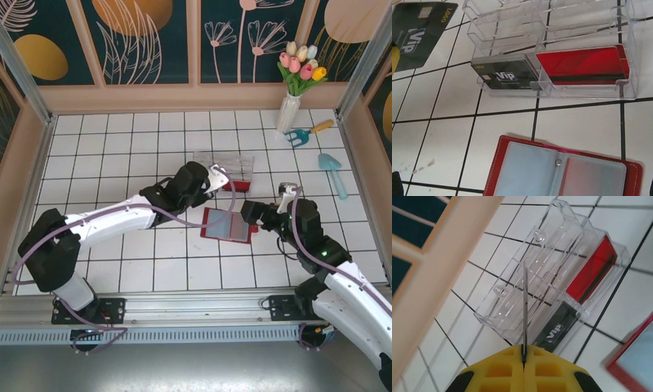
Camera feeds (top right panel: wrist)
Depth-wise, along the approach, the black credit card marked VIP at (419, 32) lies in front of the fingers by 0.138 m.
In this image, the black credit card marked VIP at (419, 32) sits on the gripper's left.
